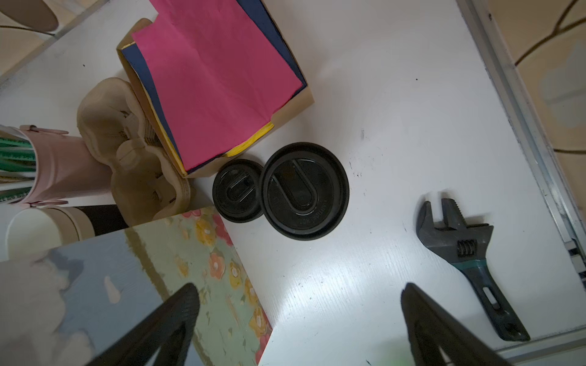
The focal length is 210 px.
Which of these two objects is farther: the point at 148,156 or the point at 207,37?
the point at 148,156

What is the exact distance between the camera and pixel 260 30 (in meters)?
0.264

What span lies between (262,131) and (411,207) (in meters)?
0.226

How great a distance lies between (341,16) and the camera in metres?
0.296

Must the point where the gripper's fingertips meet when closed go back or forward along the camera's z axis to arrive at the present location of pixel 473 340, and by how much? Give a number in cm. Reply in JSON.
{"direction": "back", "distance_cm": 3.1}

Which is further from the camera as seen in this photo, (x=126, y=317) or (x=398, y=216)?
(x=398, y=216)

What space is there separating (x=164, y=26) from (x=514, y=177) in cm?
48.7

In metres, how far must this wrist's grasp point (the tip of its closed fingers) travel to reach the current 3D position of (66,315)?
0.157

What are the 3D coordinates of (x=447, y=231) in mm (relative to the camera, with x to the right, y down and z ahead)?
(190, 61, 260)

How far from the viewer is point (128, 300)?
16.7 centimetres

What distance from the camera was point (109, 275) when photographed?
0.534 ft

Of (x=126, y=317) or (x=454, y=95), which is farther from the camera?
(x=454, y=95)

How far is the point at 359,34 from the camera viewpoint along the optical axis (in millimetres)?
291

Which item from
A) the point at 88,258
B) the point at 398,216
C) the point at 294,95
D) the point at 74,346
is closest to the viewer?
the point at 74,346

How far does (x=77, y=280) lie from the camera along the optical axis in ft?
0.472

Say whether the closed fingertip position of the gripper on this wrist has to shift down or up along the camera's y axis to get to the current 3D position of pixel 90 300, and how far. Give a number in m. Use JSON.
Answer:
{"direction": "down", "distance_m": 0.030}

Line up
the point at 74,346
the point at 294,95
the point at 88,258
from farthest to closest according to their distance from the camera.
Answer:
1. the point at 294,95
2. the point at 88,258
3. the point at 74,346

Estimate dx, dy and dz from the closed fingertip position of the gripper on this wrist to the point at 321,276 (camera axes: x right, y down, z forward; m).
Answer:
(0.036, 0.085, 0.212)

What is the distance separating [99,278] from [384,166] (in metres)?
0.315

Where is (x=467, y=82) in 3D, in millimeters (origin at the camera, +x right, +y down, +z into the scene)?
(223, -119, 268)

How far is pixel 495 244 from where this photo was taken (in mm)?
265

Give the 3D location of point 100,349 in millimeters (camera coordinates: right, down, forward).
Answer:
(-134, 108, 140)

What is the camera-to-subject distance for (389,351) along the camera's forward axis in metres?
0.291

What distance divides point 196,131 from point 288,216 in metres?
0.185

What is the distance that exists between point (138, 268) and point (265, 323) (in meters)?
0.207

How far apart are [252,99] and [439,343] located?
10.44 inches

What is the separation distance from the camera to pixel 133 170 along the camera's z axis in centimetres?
30.2
